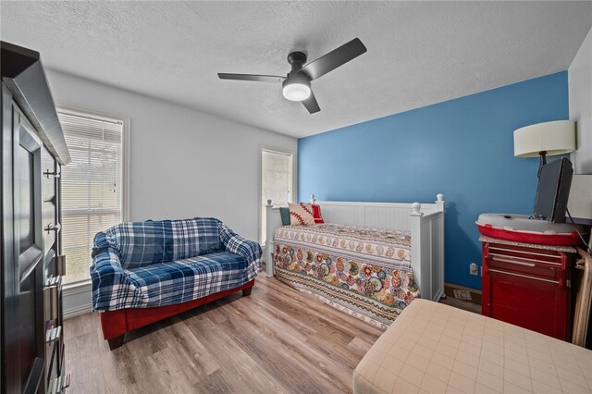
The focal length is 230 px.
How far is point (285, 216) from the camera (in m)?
3.490
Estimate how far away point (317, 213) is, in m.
3.791
